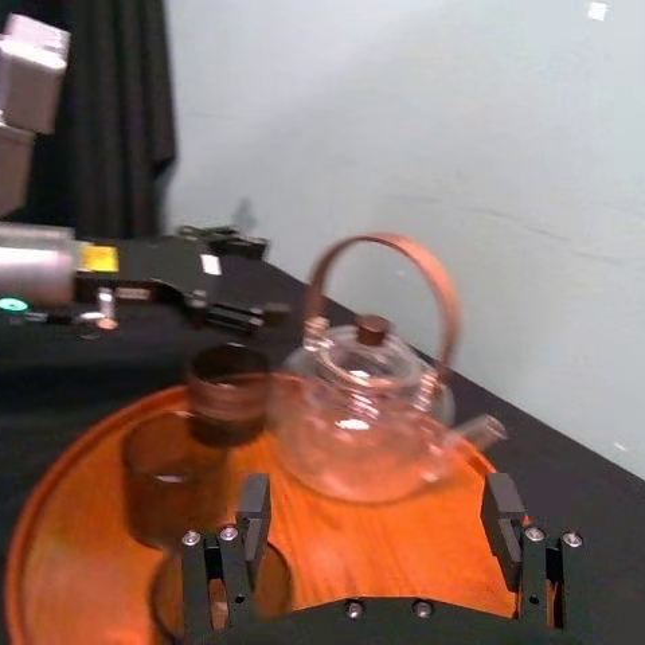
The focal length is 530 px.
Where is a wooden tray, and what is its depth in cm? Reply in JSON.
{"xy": [77, 585], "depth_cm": 29.8}
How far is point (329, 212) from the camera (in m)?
0.731
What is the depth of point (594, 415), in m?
0.508
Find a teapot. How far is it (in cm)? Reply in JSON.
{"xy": [363, 436], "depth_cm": 36.9}
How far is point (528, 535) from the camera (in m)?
0.152
